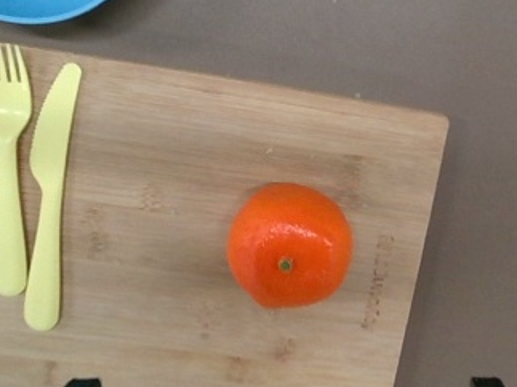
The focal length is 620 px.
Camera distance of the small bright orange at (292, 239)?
Somewhere near 346 mm.
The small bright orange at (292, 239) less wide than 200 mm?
yep
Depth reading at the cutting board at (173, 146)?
The depth is 386 mm.
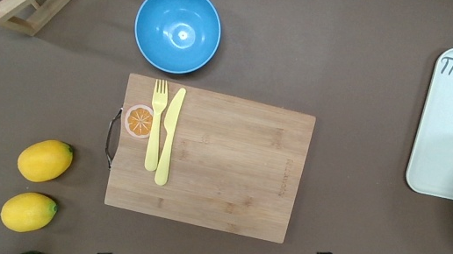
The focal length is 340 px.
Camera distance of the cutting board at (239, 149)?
Somewhere near 593 mm.
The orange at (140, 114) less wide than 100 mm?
yep
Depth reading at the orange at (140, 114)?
The depth is 580 mm.
